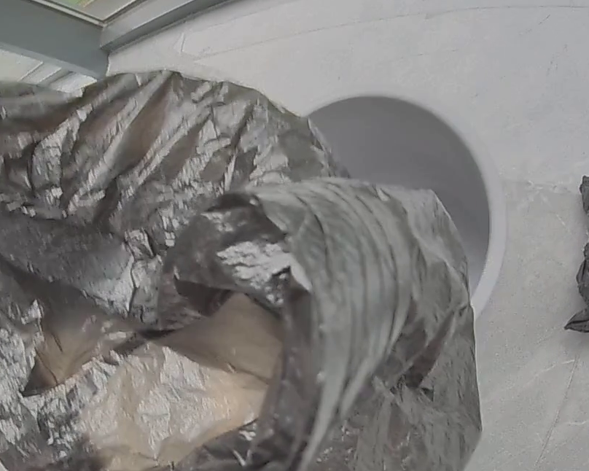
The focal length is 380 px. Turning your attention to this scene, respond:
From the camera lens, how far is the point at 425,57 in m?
0.523

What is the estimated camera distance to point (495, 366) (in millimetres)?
440

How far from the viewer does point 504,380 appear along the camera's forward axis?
432 millimetres

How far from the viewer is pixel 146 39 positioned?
90.1 centimetres

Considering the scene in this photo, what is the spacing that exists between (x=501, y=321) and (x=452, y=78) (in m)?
0.311

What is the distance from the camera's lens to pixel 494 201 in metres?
0.251

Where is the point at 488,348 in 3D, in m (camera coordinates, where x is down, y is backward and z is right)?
(0.128, -0.448, 0.242)

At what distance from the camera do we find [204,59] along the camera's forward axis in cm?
77.2

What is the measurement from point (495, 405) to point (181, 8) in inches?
36.51

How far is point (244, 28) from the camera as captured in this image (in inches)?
28.05

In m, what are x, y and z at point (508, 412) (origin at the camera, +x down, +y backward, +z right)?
(0.200, -0.422, 0.270)

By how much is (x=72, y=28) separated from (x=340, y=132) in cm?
98.4

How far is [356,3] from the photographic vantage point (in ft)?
1.913

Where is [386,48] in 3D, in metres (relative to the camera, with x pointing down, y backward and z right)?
(-0.275, -0.555, 0.148)

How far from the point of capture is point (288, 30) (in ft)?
2.146

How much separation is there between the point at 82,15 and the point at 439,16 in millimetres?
945
